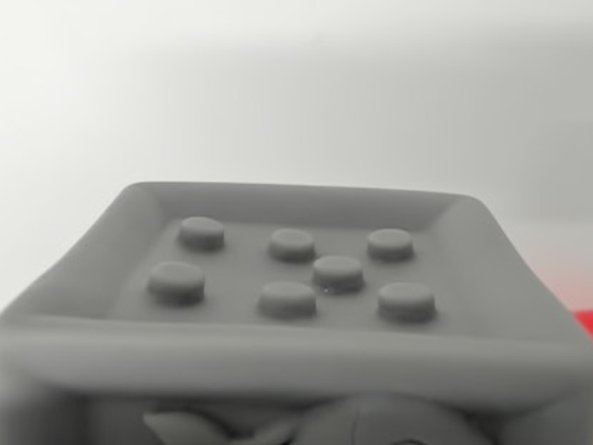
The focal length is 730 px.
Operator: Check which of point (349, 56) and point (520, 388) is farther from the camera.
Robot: The more distant is point (349, 56).
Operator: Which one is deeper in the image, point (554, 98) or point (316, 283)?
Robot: Probably point (554, 98).
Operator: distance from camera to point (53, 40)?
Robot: Estimated at 0.231 meters.
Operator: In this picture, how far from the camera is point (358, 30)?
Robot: Its depth is about 0.228 meters.
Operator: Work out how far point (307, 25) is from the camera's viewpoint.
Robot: The depth is 0.228 meters.
